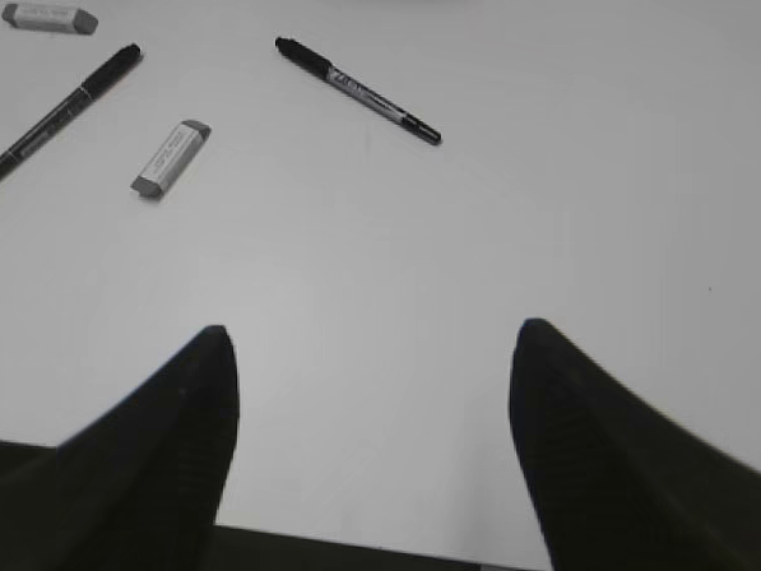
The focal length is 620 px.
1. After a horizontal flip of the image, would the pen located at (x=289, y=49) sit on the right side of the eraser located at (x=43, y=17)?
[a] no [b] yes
a
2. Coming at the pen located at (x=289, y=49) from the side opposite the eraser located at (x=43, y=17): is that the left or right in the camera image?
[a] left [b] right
b
